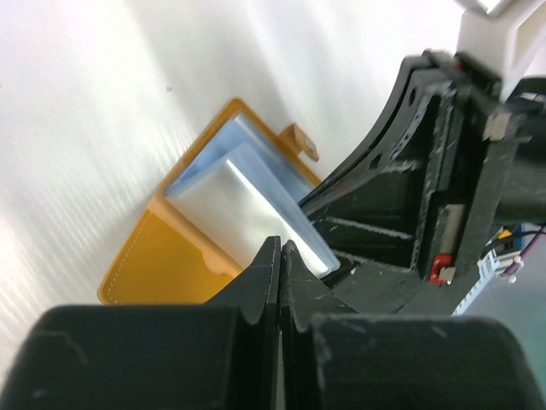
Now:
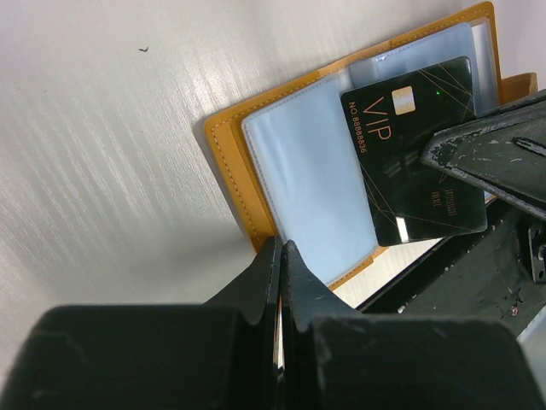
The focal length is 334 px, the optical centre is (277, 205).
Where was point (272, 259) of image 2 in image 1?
on the gripper
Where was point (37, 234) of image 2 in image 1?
[107, 194]
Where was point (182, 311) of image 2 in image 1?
on the gripper
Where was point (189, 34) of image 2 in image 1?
[194, 81]
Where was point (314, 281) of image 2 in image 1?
on the gripper
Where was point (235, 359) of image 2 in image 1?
on the gripper
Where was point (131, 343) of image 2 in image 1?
on the gripper
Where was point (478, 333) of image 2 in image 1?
on the gripper
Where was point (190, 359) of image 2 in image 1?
on the gripper
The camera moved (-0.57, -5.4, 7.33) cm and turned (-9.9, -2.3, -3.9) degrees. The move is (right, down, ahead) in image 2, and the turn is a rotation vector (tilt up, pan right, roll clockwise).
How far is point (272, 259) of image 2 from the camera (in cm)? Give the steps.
Match in image 1: it moves with the camera, so can't triangulate
Depth ≈ 11.5 cm
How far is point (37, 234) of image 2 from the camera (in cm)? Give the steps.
Match in image 1: (107, 194)
Lens distortion: small
With the camera's turn undone = (107, 194) rotated by (9.9, 2.3, 3.9) degrees = (123, 125)
Disparity in y = 125 − 234 = -109 px
Pixels from centre = 125 − 205 = -80 px
Depth = (focal length × move down − pixels from centre × move ahead) / disparity = (334 × (-5.4) − (-80) × 7.33) / (-109) = (-1803.6 − (-586.4)) / (-109) = -1217.2 / (-109) = 11.2 cm
